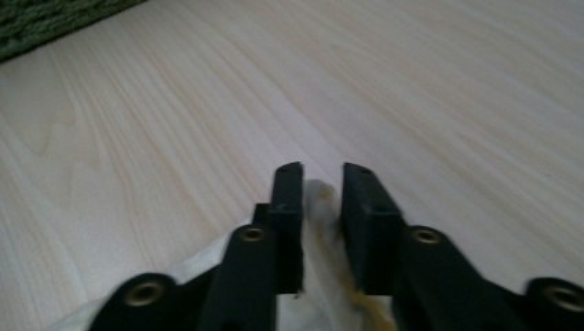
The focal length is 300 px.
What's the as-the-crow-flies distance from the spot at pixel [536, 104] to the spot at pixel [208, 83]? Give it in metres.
0.197 m
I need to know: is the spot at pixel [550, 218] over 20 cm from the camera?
no
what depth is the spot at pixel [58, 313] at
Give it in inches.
5.1 in
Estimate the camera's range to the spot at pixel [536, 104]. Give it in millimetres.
173 mm
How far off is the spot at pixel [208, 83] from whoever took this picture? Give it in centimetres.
19.2 cm
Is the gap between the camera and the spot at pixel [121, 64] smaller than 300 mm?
yes
